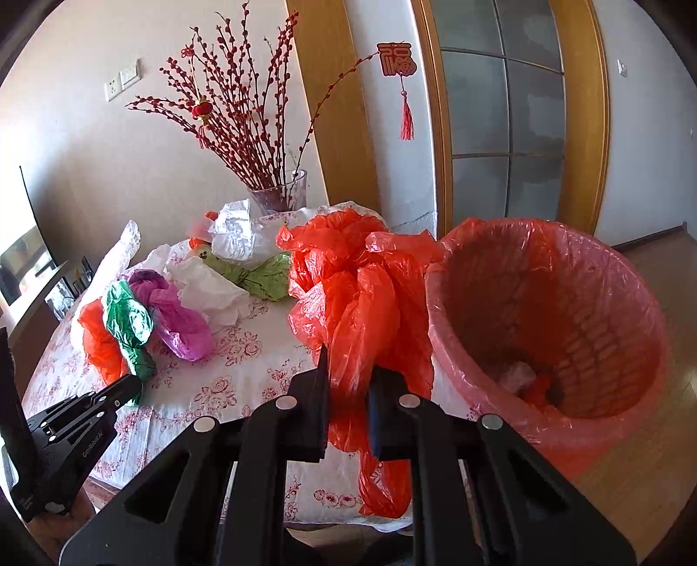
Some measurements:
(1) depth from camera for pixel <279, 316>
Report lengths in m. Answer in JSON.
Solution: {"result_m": 0.250}
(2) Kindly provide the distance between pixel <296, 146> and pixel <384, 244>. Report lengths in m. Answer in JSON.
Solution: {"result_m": 0.733}
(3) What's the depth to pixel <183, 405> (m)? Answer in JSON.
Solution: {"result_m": 0.177}
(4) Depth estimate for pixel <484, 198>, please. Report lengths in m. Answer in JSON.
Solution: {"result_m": 1.193}
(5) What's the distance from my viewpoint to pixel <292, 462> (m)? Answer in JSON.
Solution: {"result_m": 0.140}
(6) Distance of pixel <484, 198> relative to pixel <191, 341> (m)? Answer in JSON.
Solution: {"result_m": 1.380}
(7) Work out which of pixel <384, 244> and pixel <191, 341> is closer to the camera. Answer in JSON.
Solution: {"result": "pixel <384, 244>"}
